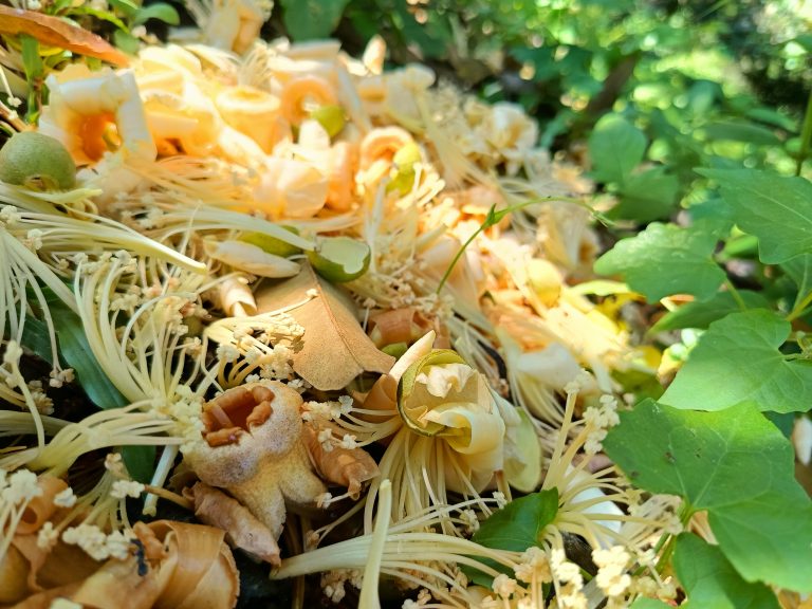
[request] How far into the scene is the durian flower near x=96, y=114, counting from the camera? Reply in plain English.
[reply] It's roughly 315 mm from the lens.
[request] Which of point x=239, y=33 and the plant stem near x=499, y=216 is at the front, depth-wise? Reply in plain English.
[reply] The plant stem near x=499, y=216 is closest.
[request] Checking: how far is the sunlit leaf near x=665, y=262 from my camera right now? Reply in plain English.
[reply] Roughly 334 mm from the viewpoint.
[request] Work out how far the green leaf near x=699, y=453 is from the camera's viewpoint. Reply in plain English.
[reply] The depth is 260 mm.
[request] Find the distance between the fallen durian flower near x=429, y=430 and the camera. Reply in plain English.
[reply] That's 274 mm.
